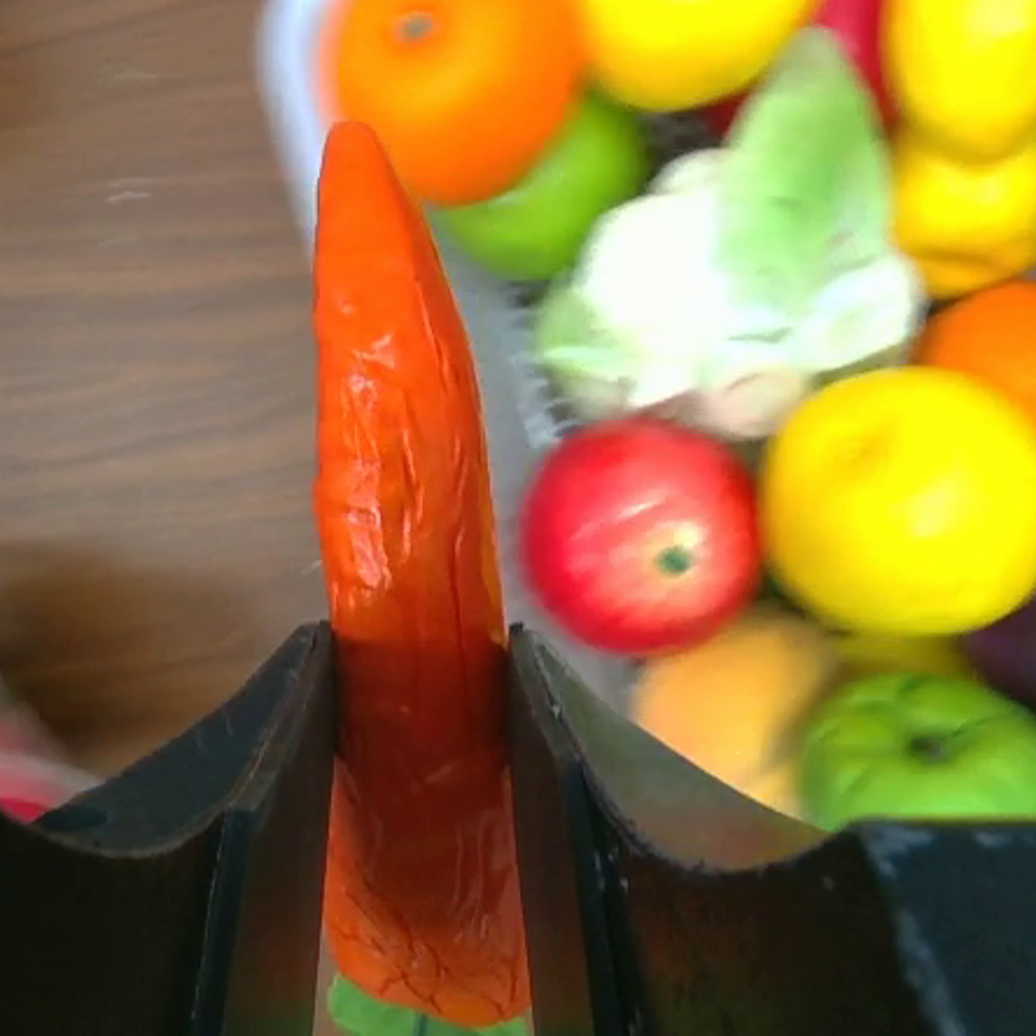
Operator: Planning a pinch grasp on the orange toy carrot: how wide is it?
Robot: About 2.7 cm
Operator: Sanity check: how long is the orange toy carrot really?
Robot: About 13.9 cm
